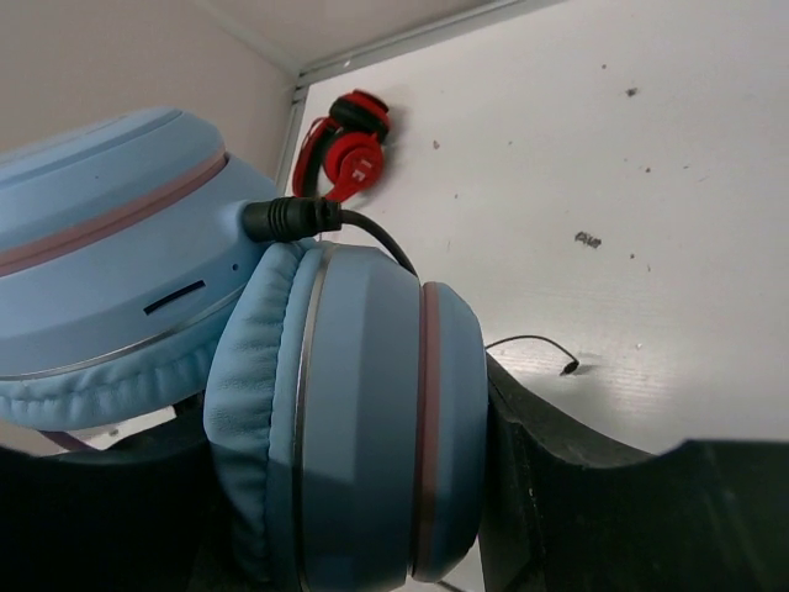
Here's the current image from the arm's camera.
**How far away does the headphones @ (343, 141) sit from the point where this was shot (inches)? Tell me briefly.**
The distance from the camera to the headphones @ (343, 141) is 26.2 inches.

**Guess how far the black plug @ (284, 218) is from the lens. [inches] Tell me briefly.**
Looking through the camera, the black plug @ (284, 218) is about 4.2 inches away.

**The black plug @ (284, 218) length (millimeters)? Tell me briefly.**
The longest visible dimension of the black plug @ (284, 218) is 23 millimeters.

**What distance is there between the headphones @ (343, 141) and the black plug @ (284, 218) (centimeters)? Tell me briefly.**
The segment joining the headphones @ (343, 141) and the black plug @ (284, 218) has a length of 59.2 centimeters.

